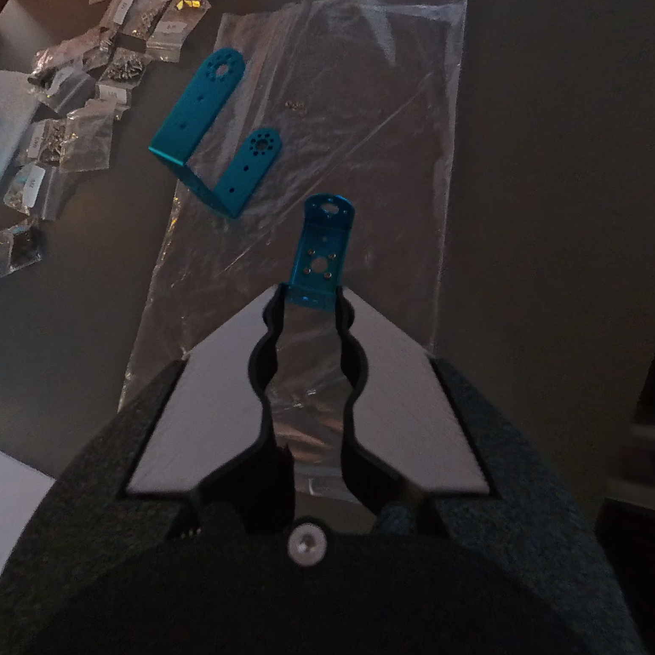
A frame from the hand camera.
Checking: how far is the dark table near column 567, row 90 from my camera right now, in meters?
About 0.188 meters
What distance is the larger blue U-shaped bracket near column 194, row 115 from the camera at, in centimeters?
About 16.5 centimeters
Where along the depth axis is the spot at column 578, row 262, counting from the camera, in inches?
About 6.7 inches
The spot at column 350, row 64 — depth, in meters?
About 0.219 meters
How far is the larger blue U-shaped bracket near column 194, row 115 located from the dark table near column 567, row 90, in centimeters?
About 19.7 centimeters
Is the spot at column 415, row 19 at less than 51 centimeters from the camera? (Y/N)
Y
